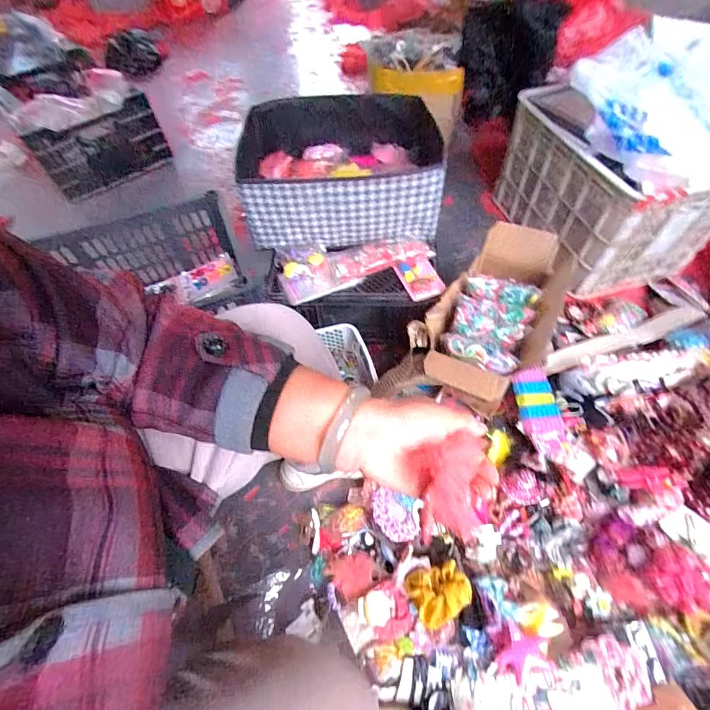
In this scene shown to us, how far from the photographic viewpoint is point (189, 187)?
1417 mm

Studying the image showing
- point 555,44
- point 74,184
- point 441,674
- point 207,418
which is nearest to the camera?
point 207,418

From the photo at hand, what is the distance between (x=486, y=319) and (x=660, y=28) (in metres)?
0.705

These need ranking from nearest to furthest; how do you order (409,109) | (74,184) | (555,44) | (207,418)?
(207,418) → (409,109) → (555,44) → (74,184)

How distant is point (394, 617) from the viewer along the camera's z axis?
1.951ft

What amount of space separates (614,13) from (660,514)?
140.7 cm

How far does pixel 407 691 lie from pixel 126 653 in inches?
22.18

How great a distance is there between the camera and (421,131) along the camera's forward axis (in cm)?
88.3

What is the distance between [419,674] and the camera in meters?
0.571

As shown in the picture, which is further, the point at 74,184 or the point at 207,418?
the point at 74,184

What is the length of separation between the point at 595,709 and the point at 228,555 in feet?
2.010

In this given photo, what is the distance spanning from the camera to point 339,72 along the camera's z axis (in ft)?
6.585

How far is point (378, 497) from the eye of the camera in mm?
661

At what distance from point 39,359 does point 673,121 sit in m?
1.100

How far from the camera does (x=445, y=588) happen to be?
1.846ft

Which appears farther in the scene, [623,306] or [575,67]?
[623,306]

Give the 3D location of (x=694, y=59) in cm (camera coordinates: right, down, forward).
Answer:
(70.1, -60.9, 76.9)

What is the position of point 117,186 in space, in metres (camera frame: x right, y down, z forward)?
(-0.910, -0.647, 1.437)

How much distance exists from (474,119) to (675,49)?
2.387ft

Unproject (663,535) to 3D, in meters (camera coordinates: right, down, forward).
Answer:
(0.532, 0.311, 0.637)

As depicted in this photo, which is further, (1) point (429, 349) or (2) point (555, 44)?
(2) point (555, 44)

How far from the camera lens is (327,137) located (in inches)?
38.28

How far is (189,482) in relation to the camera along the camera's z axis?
37.5 centimetres
